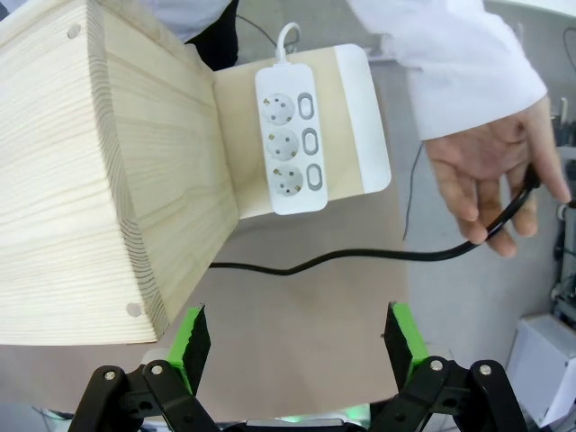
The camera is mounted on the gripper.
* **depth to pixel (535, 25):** 47.4 inches
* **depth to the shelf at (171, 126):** 8.8 inches
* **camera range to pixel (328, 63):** 15.3 inches
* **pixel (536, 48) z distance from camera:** 48.7 inches
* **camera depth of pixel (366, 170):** 16.4 inches
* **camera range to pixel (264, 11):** 48.6 inches
